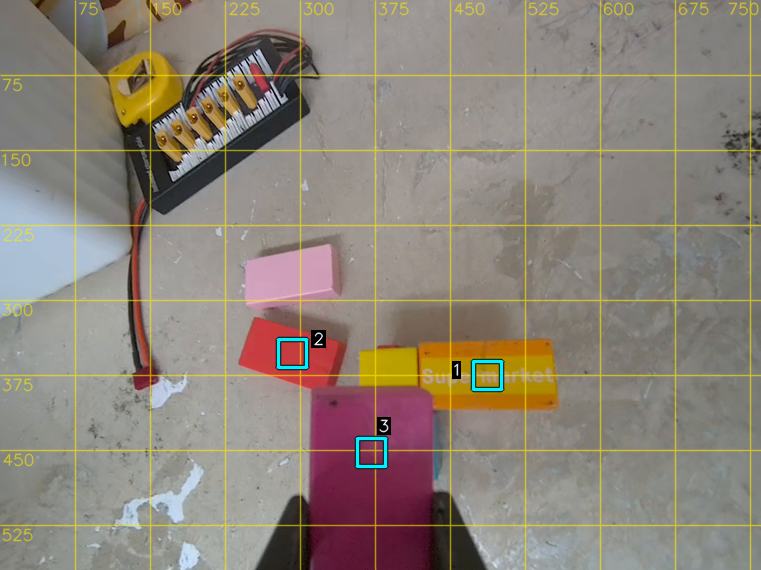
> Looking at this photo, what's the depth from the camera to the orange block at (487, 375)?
Somewhere near 0.172 meters.
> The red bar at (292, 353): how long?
I'd say 0.061 meters.
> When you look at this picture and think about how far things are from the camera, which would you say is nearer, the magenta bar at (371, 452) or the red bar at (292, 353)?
The magenta bar is closer to the camera.
